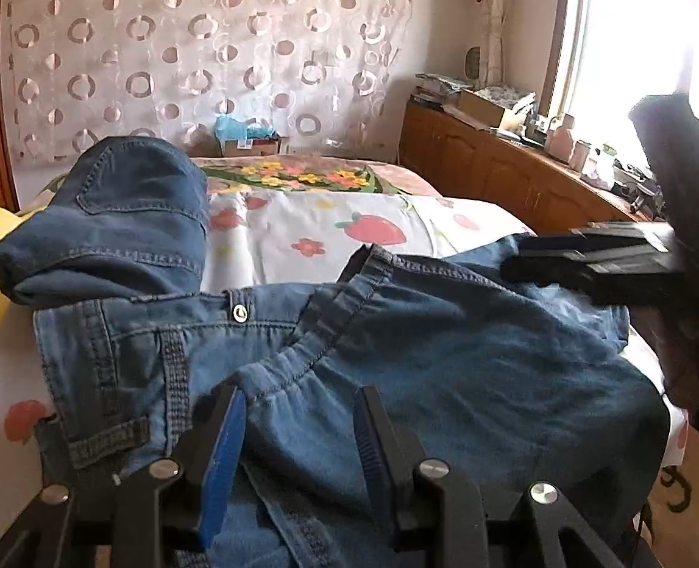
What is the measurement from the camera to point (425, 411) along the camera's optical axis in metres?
0.184

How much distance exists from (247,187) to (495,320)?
1.078 metres

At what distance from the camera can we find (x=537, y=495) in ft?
0.210

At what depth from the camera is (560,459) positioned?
0.148 metres

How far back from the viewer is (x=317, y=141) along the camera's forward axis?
6.837ft

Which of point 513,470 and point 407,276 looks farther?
point 407,276

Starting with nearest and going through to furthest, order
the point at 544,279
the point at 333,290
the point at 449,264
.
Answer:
the point at 544,279 < the point at 333,290 < the point at 449,264

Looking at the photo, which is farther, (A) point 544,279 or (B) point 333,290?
(B) point 333,290

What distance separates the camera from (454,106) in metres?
1.874

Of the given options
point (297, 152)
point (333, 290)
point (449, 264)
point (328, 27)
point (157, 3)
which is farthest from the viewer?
point (297, 152)

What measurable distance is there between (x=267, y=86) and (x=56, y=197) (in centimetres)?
181.5

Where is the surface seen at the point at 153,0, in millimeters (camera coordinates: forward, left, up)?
(1260, 894, 1429)

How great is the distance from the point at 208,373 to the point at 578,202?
5.017 ft

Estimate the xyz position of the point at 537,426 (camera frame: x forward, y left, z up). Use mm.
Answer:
(166, -99, -71)

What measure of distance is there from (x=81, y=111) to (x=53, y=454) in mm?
2033

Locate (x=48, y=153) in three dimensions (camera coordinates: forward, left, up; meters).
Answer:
(1.444, 1.584, 0.739)

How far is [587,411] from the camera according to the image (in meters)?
0.164

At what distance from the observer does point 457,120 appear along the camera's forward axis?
183.3cm

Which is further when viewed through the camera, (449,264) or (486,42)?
(486,42)

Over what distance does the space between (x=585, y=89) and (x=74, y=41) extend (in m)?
2.664

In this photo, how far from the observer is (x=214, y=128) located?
1825 millimetres

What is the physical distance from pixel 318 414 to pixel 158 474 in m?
0.112

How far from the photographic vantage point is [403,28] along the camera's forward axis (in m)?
1.848
